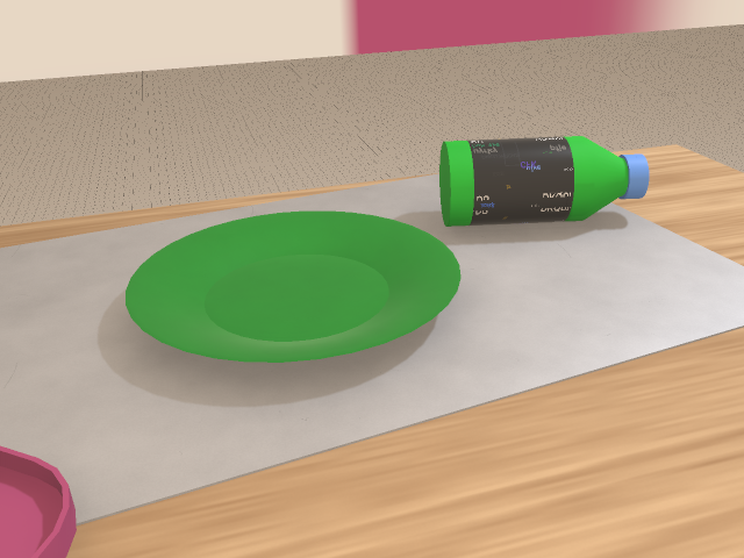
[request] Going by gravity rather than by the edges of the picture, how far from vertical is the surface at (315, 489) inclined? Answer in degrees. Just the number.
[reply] 90
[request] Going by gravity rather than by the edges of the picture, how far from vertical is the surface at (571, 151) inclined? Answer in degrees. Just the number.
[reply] 59
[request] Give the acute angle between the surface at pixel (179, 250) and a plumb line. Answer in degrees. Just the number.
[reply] 72
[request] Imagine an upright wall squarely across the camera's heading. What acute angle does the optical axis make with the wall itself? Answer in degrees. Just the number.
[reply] 63
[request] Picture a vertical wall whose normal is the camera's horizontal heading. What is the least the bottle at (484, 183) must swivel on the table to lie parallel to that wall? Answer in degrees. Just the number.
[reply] 2
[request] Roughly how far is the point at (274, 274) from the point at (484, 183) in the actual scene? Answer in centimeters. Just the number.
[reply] 15
